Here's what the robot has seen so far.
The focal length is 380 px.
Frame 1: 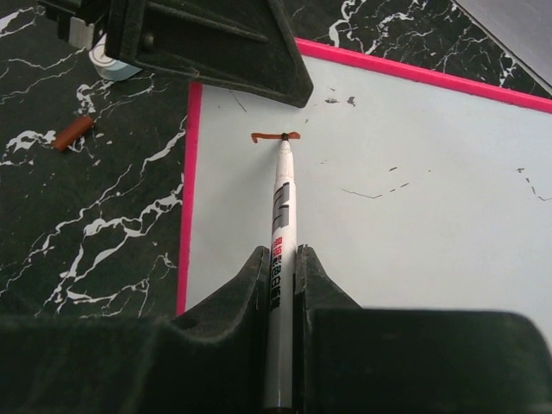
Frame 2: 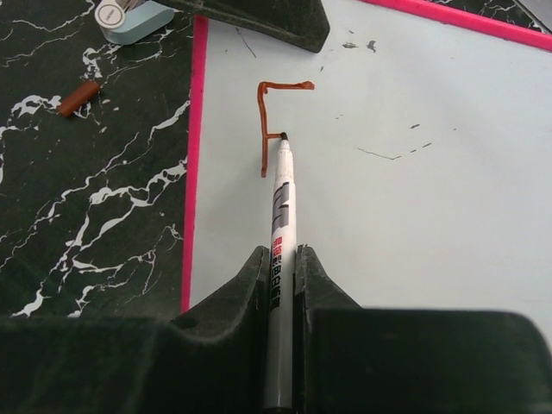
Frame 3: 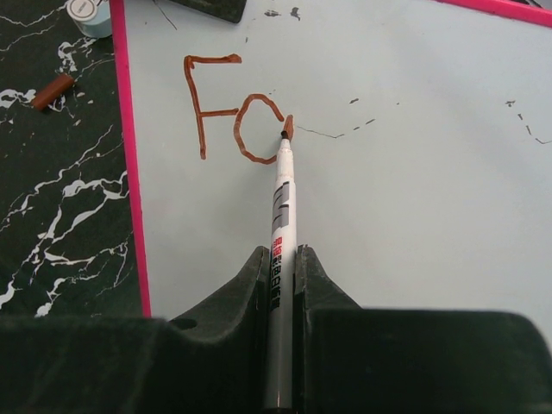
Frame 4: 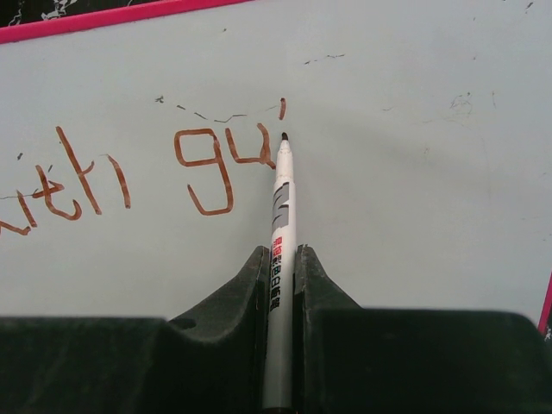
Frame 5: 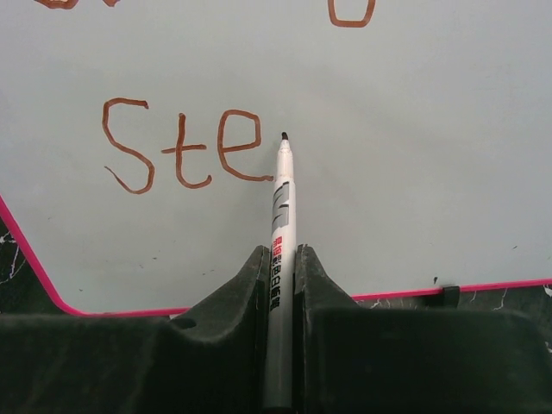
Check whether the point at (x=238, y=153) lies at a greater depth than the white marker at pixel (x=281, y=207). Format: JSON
{"estimate": true}
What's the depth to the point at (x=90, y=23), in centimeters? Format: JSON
{"estimate_cm": 17.0}
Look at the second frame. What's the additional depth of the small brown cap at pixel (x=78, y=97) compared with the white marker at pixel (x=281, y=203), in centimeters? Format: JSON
{"estimate_cm": 20.5}
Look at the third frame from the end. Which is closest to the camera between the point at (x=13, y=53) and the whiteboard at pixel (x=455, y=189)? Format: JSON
{"estimate": "whiteboard at pixel (x=455, y=189)"}
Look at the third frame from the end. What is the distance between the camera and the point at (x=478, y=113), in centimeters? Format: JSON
{"estimate_cm": 17.7}
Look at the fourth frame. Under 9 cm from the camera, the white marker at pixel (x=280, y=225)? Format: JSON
{"estimate": false}
